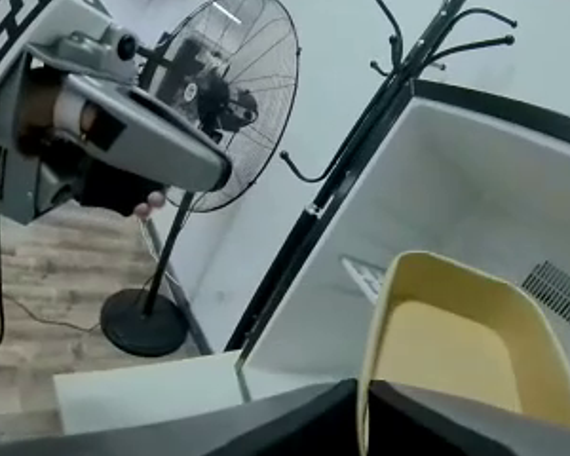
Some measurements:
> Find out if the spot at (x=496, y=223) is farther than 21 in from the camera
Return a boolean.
False
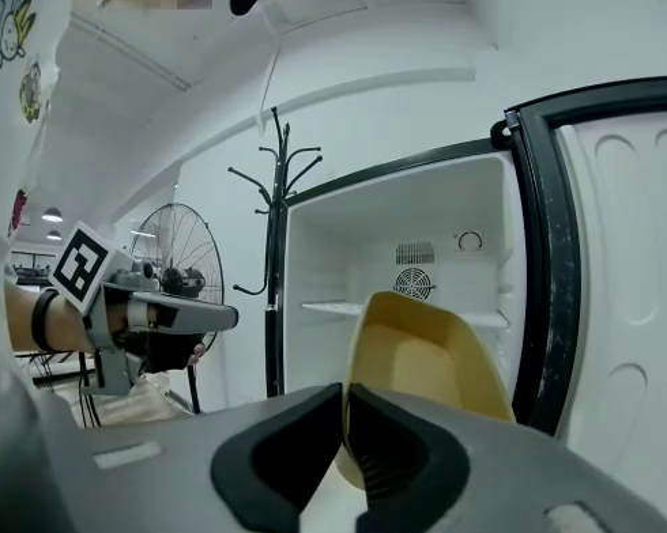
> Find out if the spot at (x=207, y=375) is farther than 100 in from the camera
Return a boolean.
False
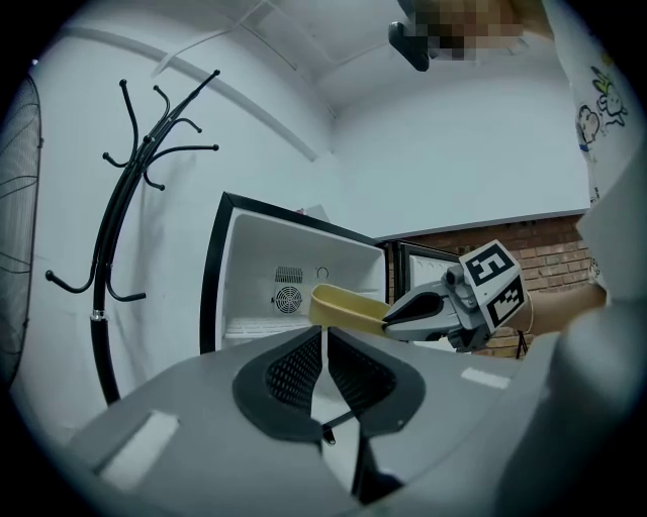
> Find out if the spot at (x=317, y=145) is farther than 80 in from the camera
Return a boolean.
False
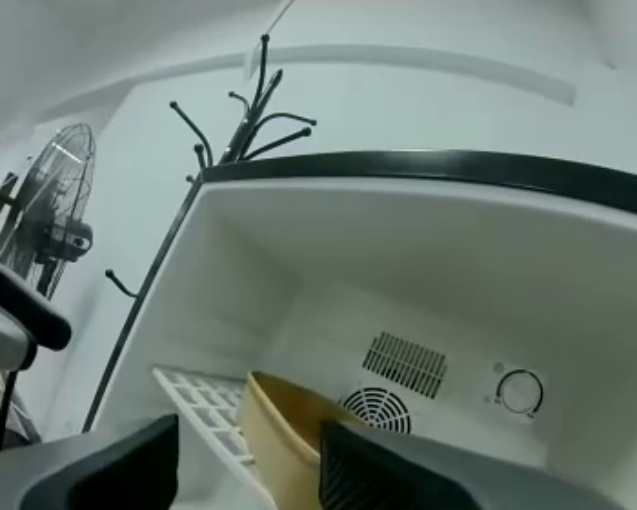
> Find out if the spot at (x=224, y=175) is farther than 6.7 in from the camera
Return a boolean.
True
